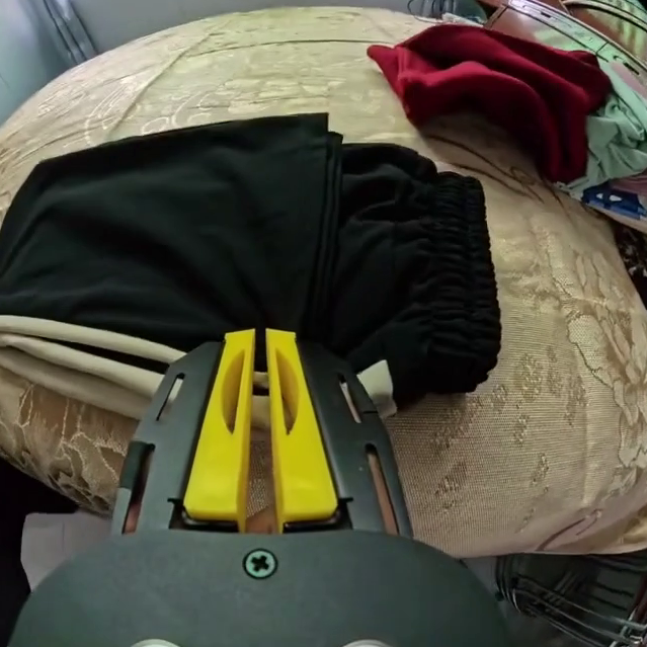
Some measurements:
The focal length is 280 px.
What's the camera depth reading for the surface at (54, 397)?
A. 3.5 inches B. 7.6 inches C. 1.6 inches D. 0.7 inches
B. 7.6 inches

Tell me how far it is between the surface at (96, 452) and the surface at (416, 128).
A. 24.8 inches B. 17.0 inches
A. 24.8 inches

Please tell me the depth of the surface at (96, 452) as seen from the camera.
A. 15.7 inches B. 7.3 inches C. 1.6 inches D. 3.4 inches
B. 7.3 inches

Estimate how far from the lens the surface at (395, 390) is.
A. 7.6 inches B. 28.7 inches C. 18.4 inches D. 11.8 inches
A. 7.6 inches

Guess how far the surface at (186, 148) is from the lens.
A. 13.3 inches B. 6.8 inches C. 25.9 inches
A. 13.3 inches

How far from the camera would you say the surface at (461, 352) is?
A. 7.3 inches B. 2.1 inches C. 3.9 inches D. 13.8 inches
A. 7.3 inches

